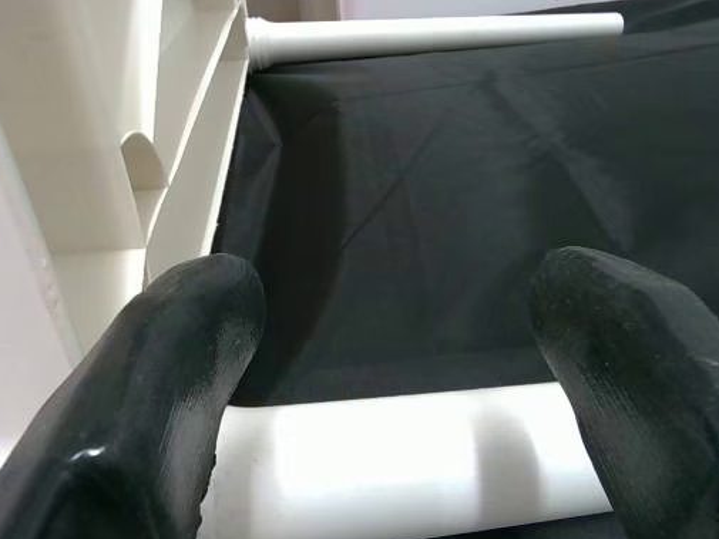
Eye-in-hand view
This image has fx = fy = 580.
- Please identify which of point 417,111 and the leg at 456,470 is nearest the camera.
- The leg at 456,470.
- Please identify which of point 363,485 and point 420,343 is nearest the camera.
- Point 363,485.
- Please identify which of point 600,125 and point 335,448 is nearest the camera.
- Point 335,448.
